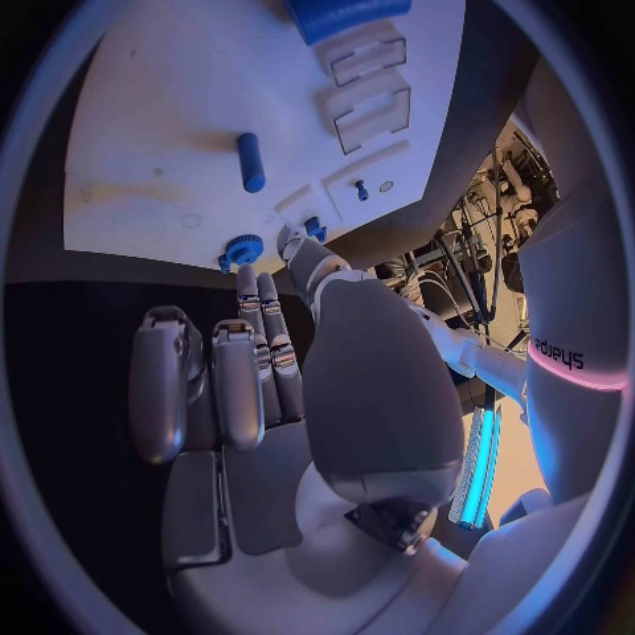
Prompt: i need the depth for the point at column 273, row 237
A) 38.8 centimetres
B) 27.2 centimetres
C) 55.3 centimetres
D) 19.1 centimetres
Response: B) 27.2 centimetres

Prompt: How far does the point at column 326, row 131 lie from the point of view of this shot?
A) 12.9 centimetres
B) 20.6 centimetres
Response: A) 12.9 centimetres

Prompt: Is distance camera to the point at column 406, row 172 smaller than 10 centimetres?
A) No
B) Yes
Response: A) No

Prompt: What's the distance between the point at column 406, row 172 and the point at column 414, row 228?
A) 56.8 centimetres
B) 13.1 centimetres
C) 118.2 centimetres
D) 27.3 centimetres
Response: D) 27.3 centimetres

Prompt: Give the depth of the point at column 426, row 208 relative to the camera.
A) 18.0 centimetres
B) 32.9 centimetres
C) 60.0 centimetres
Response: B) 32.9 centimetres

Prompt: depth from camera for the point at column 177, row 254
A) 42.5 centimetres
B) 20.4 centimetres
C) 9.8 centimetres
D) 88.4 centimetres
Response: B) 20.4 centimetres

